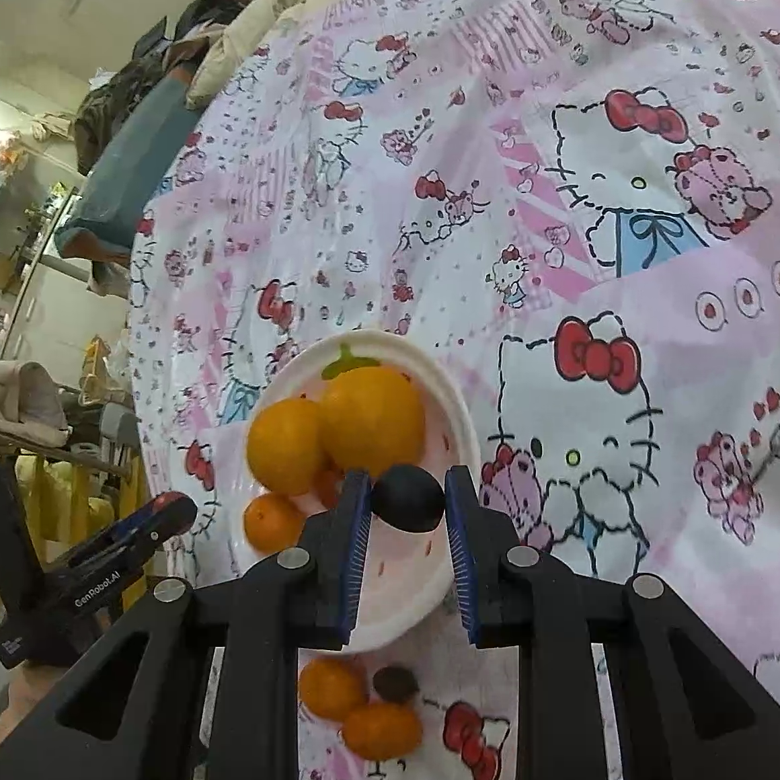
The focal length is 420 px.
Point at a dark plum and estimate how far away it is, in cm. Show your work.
Pixel: (408, 499)
Edge pixels: (398, 529), (419, 467)
Apparent size = √((419 − 398)² + (529 − 467)²) = 65 px
True size ≈ 2.0 cm
Depth = focal length × true size / apparent size = 420 × 2.0 / 65 = 12.9 cm
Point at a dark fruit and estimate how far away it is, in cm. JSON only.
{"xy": [395, 682], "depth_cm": 18.3}
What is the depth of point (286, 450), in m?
0.233
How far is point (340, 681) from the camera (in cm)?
19.0
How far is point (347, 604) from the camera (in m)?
0.068
